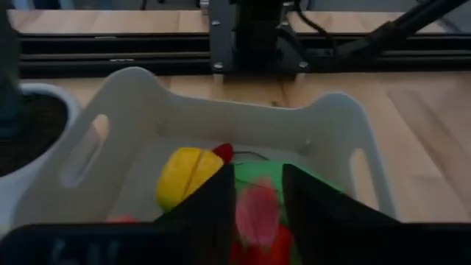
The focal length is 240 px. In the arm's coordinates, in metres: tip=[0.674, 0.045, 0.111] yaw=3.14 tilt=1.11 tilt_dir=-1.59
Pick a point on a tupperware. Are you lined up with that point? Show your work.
Tupperware: at (243, 110)
Going straight down, the gripper lands at: (245, 253)
Gap right in the image ~ -0.004 m
Gap up in the image ~ 0.101 m
Image right, in the arm's axes = (cos(yaw), sin(yaw)) = (cos(3.14), sin(3.14)) = (-1.000, 0.002)
Image up, in the arm's axes = (-sin(yaw), cos(yaw)) = (-0.002, -1.000)
Move = gap right * image right + gap up * image up = -0.004 * (-1.000, 0.002) + 0.101 * (-0.002, -1.000) = (0.004, -0.101) m
Goal = tip + move = (0.674, 0.045) + (0.004, -0.101) = (0.678, -0.056) m
Length of the move = sqrt(0.004**2 + (-0.101)**2) = 0.101 m
Lined up (within 0.02 m)? 0.101 >= 0.02, so no
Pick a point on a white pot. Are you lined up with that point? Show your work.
White pot: at (29, 132)
Going straight down, the gripper lands at: (245, 253)
Gap right in the image ~ -0.149 m
Gap up in the image ~ 0.049 m
Image right, in the arm's axes = (cos(yaw), sin(yaw)) = (cos(3.14), sin(3.14)) = (-1.000, 0.002)
Image up, in the arm's axes = (-sin(yaw), cos(yaw)) = (-0.002, -1.000)
Move = gap right * image right + gap up * image up = -0.149 * (-1.000, 0.002) + 0.049 * (-0.002, -1.000) = (0.149, -0.049) m
Goal = tip + move = (0.674, 0.045) + (0.149, -0.049) = (0.823, -0.004) m
Length of the move = sqrt(0.149**2 + (-0.049)**2) = 0.157 m
Lined up (within 0.02 m)? 0.157 >= 0.02, so no
